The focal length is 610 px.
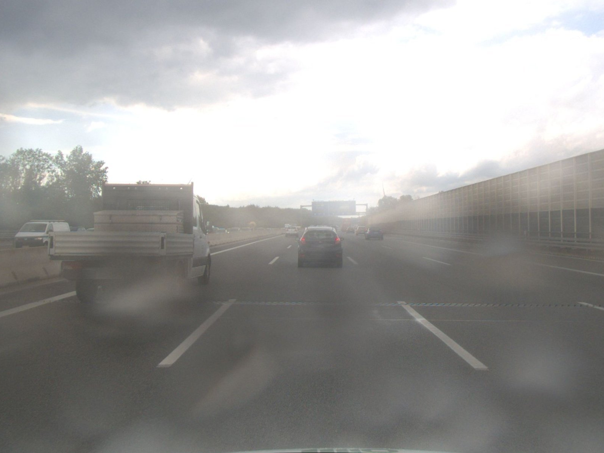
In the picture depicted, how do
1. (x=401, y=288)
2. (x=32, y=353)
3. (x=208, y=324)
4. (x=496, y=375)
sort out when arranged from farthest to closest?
(x=401, y=288), (x=208, y=324), (x=32, y=353), (x=496, y=375)

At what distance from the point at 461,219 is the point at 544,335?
58544 mm

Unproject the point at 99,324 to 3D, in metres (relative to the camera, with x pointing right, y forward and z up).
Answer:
(-3.13, 9.51, -1.44)

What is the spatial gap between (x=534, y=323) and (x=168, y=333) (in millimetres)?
5682

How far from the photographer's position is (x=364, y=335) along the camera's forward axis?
8481 millimetres

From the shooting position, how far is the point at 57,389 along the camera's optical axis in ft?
19.0

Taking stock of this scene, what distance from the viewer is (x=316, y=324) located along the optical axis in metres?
9.37

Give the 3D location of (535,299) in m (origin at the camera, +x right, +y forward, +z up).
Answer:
(4.85, 12.54, -1.45)

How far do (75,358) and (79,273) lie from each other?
3.92 meters

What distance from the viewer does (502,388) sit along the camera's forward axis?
19.0ft

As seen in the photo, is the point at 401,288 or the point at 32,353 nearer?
the point at 32,353

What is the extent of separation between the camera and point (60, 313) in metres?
10.7

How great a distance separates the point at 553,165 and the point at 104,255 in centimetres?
3669

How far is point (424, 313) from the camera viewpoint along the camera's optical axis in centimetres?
1064

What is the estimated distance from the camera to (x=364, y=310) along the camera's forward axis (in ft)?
36.5

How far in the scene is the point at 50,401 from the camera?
17.6 feet

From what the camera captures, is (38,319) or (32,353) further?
(38,319)

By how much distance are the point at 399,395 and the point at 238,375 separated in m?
1.76

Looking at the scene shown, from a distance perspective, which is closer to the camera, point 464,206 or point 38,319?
point 38,319

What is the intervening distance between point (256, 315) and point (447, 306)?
3672 millimetres

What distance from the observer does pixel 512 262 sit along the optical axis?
25.0 m

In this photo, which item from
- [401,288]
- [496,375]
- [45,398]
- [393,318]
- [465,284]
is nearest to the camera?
[45,398]

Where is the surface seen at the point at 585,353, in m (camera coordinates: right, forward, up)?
(3.44, 7.32, -1.47)
